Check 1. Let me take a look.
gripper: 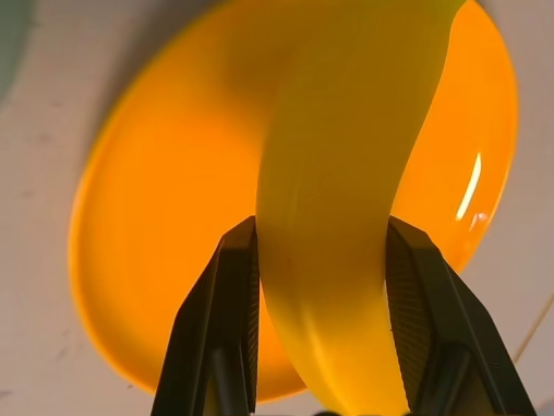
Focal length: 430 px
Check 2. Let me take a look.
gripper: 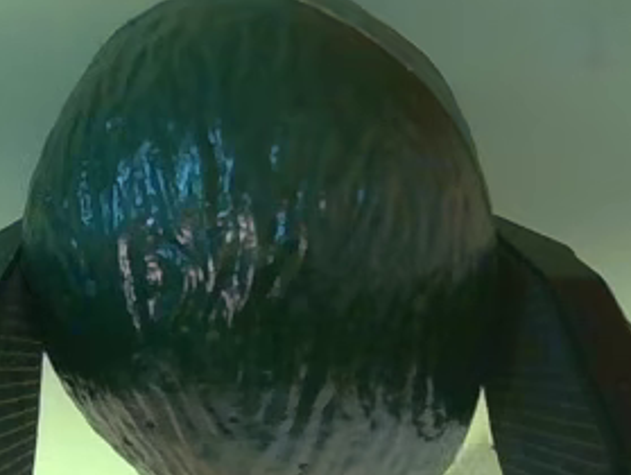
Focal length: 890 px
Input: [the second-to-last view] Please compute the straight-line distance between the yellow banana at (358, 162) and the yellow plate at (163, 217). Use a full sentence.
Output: The distance of the yellow banana at (358, 162) from the yellow plate at (163, 217) is about 8.1 cm.
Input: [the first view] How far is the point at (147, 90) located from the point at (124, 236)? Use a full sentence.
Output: Between the point at (147, 90) and the point at (124, 236), the distance is 5.2 cm.
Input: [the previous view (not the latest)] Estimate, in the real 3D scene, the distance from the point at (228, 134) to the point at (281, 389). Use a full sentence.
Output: The real-world distance between the point at (228, 134) and the point at (281, 389) is approximately 13.1 cm.
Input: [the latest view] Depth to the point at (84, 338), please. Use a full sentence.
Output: Looking through the camera, the point at (84, 338) is about 10.5 cm away.
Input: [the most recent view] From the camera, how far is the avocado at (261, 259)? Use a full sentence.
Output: The z-distance from the camera to the avocado at (261, 259) is 9.5 cm.
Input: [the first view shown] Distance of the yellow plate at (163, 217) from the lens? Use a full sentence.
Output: The z-distance from the camera to the yellow plate at (163, 217) is 15.6 cm.
